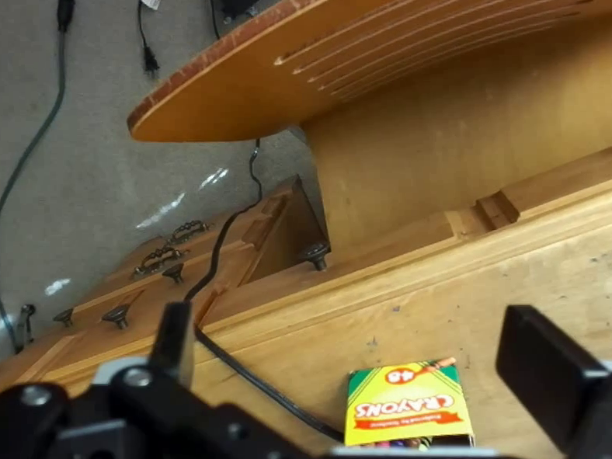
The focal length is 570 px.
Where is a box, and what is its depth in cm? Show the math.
Position in the image: (406, 403)
Edge pixels: (346, 409), (465, 401)
Size in pixels = sqrt((465 - 346)^2 + (409 - 401)^2) = 119 px
Real size ≈ 7.3 cm
Depth = focal length * real size / size in pixels = 570 * 7.3 / 119 = 35.0 cm
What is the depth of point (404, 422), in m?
0.347
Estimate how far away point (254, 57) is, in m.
0.332
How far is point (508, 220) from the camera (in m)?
0.405
